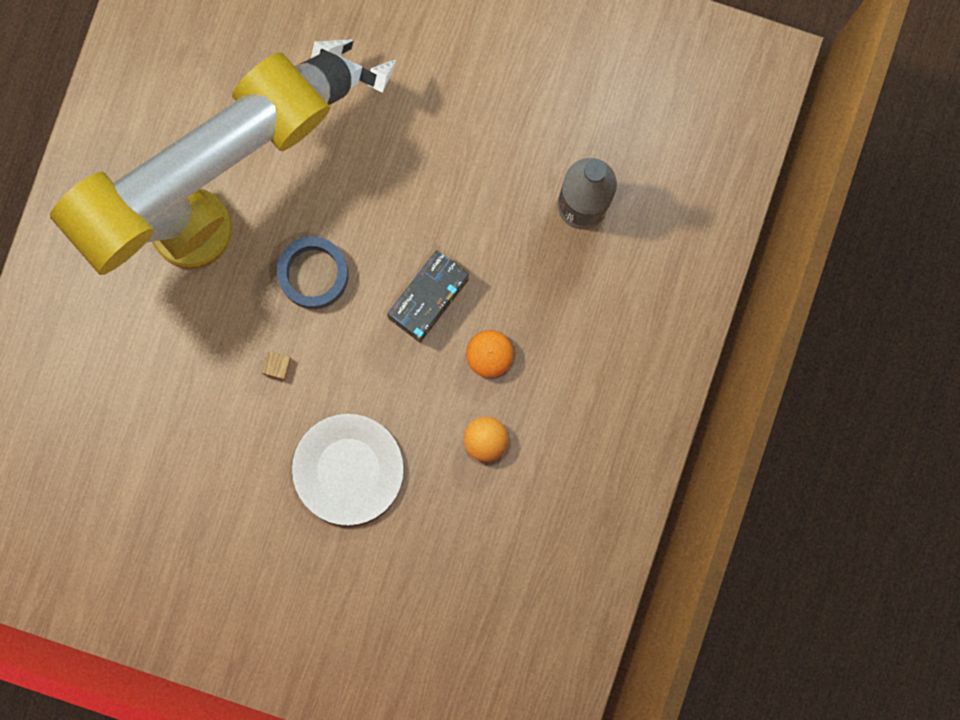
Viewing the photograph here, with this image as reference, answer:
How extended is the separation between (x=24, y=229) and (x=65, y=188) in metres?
0.087

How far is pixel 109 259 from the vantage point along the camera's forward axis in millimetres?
2734

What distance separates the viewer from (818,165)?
2910 millimetres

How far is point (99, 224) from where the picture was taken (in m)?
2.726

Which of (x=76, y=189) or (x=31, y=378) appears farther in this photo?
(x=31, y=378)

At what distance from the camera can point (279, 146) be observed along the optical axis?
9.480ft

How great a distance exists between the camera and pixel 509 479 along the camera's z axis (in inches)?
125.20

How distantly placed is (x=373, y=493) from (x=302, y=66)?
25.69 inches

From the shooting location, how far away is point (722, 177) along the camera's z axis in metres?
3.223

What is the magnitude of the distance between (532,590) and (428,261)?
51.3 cm

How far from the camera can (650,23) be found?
3242 millimetres

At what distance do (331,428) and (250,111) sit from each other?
1.789 feet

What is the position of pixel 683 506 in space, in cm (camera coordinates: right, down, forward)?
(30.5, 22.0, 319.0)

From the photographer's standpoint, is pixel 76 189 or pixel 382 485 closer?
pixel 76 189

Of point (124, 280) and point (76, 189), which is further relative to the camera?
point (124, 280)

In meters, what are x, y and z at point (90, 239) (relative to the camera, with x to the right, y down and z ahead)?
(-0.500, -0.155, 2.731)

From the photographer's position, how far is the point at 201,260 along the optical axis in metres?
3.168
